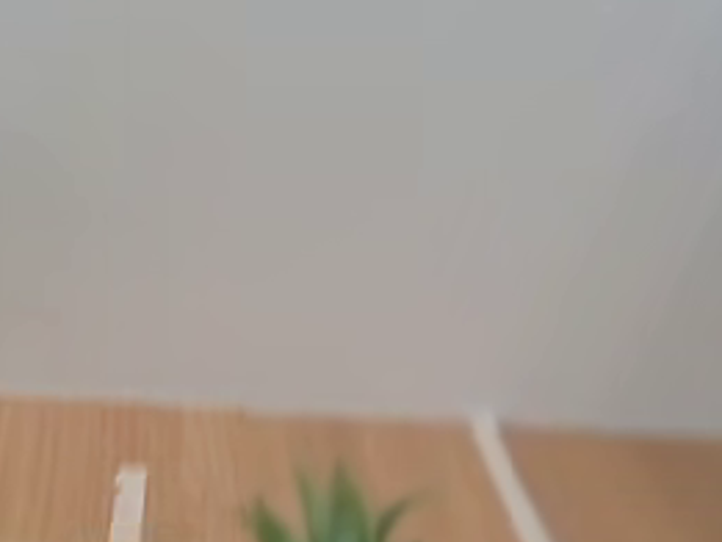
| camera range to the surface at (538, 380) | 53 cm |
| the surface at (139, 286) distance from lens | 48 cm |
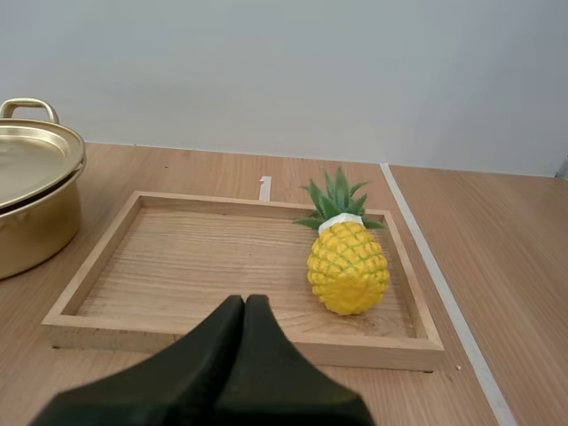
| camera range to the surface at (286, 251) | 32 cm |
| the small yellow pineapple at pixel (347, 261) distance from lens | 23 cm |
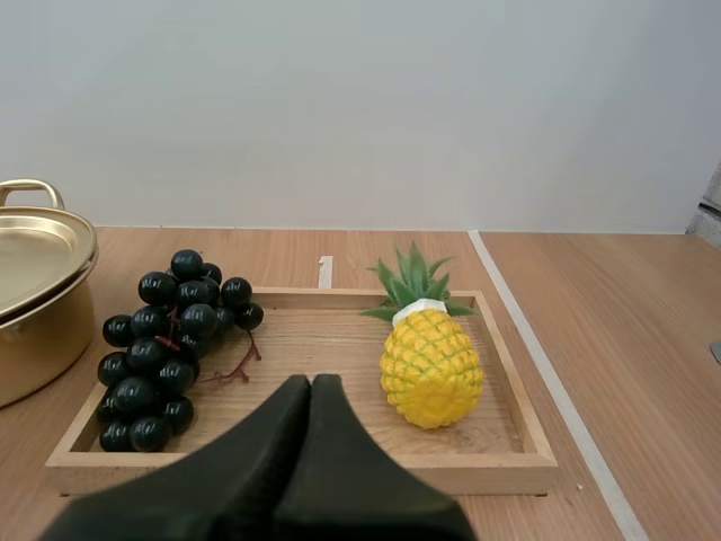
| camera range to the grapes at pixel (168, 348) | 26 cm |
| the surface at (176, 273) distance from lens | 29 cm |
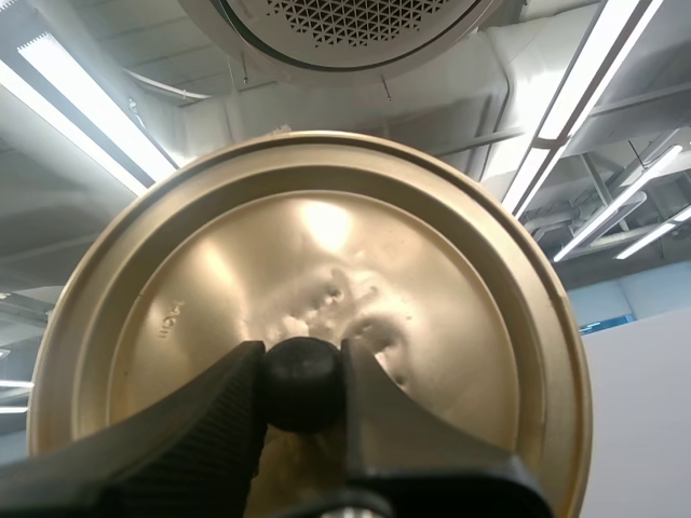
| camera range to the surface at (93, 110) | 140 cm |
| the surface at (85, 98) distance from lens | 136 cm |
